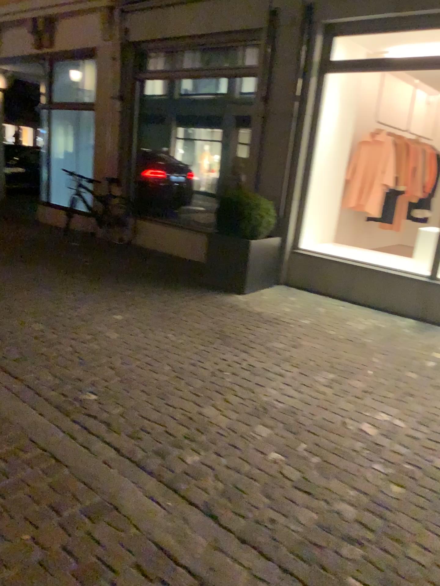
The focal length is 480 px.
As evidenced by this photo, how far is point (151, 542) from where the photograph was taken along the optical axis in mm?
1787

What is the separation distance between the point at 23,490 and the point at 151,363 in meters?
1.40

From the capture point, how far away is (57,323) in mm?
3863

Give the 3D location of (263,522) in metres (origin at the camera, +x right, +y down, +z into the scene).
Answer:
(0.18, 0.94, 1.94)

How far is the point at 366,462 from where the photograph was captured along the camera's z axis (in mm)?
2377

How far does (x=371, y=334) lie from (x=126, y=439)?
2569mm

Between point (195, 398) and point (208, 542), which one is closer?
point (208, 542)

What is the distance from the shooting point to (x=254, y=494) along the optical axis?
2.10 meters

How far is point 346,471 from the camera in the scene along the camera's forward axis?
7.52ft

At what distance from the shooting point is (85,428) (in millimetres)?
2500

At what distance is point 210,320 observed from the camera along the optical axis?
4234 mm

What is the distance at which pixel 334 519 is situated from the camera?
77.9 inches

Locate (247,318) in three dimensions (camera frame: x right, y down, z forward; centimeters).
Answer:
(26, 29, 436)

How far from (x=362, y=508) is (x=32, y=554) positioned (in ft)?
4.31

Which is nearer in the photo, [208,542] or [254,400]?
[208,542]

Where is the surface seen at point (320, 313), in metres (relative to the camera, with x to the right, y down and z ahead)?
(0.99, 0.26, 4.70)

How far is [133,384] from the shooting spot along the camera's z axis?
299cm

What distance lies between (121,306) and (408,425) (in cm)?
261

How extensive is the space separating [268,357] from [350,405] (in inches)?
31.1

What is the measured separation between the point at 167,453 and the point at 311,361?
1.52m
